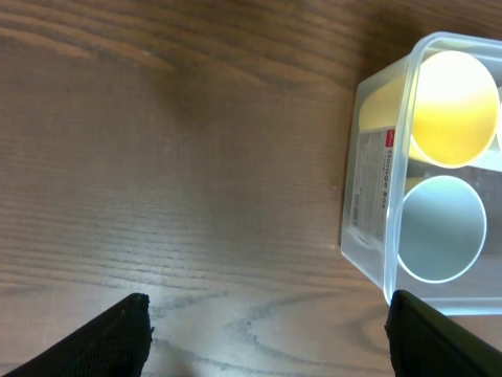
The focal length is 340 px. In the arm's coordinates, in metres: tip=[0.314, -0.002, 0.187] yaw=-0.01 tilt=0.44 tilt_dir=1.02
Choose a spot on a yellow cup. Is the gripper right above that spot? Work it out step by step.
Yellow cup: at (455, 115)
Going straight down, the gripper lands at: (209, 215)
Error right in the picture ≈ 0.170 m
Error up in the picture ≈ 0.080 m
Picture right, in the arm's axes = (cos(yaw), sin(yaw)) = (cos(-0.01), sin(-0.01)) = (1.000, -0.010)
Picture up, in the arm's axes = (-sin(yaw), cos(yaw)) = (0.010, 1.000)
Move = error right * picture right + error up * picture up = 0.170 * (1.000, -0.010) + 0.080 * (0.010, 1.000) = (0.171, 0.078) m
New position = tip + move = (0.314, -0.002) + (0.171, 0.078) = (0.485, 0.076) m
Length of the move = sqrt(0.171^2 + 0.078^2) = 0.188 m
Lined up (within 0.02 m)? 0.188 >= 0.02, so no
